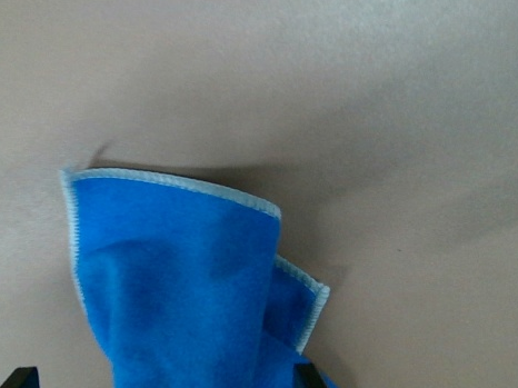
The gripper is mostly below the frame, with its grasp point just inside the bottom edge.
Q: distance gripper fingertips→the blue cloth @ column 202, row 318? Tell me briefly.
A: My estimate: 3.8cm.
